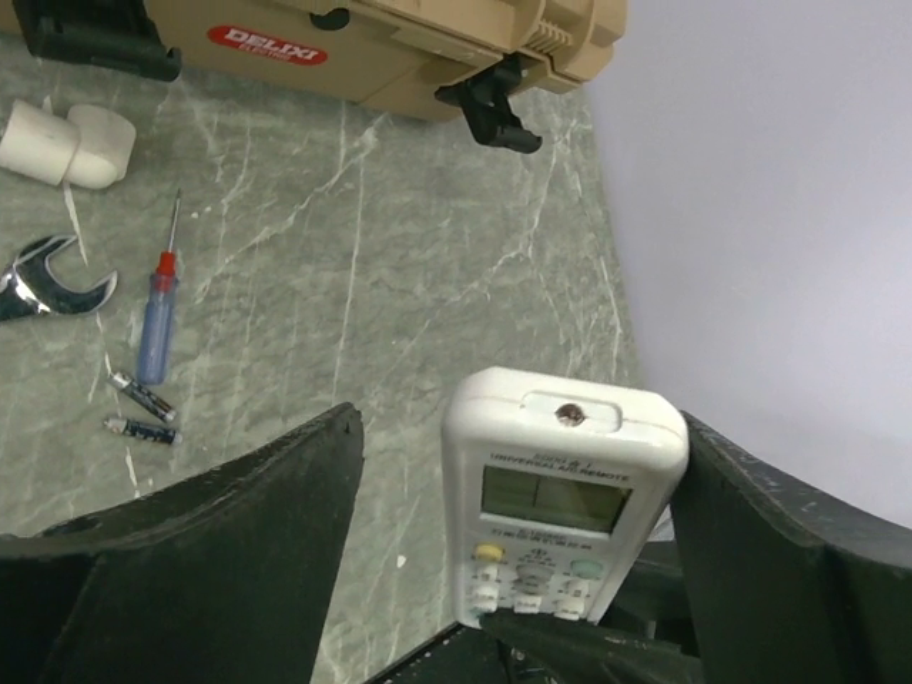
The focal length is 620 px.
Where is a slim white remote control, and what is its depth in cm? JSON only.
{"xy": [563, 448], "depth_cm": 11.7}
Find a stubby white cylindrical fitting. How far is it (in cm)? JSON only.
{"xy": [39, 141], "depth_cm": 32.6}
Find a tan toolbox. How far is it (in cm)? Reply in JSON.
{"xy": [458, 50], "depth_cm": 39.7}
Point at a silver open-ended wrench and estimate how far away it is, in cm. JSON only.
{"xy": [26, 295], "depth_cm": 33.7}
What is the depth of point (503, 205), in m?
0.663
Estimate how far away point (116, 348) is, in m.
0.372
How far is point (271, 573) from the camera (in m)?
0.098
